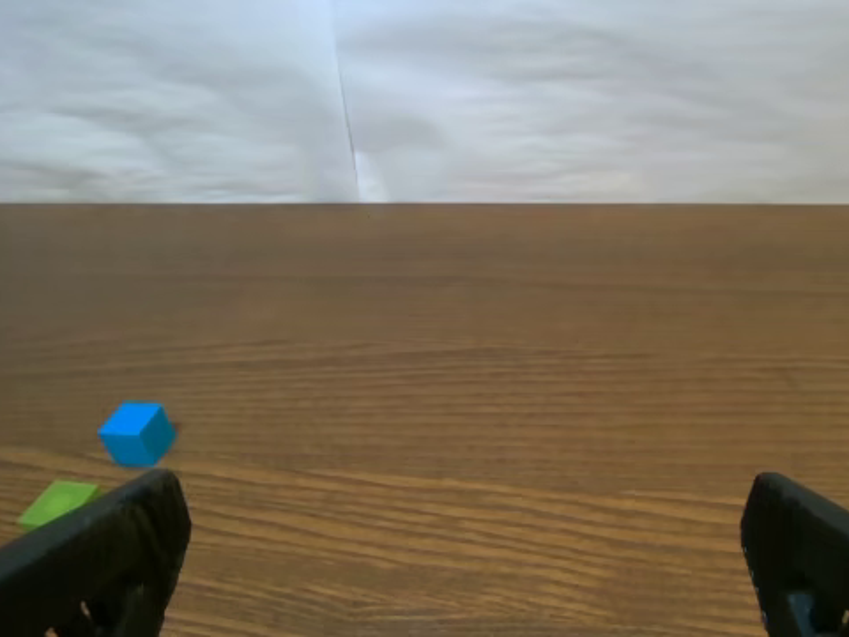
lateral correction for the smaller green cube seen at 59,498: Left
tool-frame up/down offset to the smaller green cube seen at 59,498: 14 centimeters down
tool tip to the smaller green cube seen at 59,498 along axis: 14 centimeters
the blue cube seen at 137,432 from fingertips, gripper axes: 19 centimeters to the left, 14 centimeters down, 19 centimeters forward
